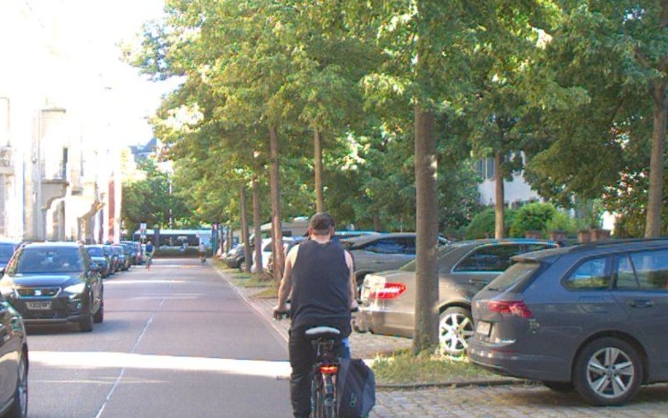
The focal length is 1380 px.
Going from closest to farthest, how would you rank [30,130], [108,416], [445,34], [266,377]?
[108,416] → [445,34] → [266,377] → [30,130]

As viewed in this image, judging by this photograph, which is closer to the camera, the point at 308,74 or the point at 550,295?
the point at 550,295

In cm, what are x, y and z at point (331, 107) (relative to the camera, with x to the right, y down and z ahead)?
(-5, -180, 2583)

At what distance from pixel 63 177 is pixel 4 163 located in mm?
21236

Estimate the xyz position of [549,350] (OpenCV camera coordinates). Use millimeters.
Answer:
(1970, 1238, 12836)

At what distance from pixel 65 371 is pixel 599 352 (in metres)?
7.03

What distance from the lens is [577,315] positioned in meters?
12.8

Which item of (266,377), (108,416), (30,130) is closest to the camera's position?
(108,416)

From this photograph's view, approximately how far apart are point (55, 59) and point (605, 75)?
5700cm

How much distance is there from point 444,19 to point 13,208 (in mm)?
48569

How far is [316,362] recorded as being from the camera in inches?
375

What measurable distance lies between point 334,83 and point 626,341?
13.7m

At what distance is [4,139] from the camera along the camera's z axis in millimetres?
58224

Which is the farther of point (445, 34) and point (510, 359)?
point (445, 34)

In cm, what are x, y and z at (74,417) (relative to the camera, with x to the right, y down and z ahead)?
(-232, 178, 1221)

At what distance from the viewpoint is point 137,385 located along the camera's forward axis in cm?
1520

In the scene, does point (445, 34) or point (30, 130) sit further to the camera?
point (30, 130)

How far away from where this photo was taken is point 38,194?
67493 mm

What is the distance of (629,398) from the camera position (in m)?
12.8

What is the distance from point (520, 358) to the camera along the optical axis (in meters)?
12.9

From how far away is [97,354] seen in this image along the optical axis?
19.5 meters

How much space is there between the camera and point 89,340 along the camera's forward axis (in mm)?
21938

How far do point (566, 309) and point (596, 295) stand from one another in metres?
0.32
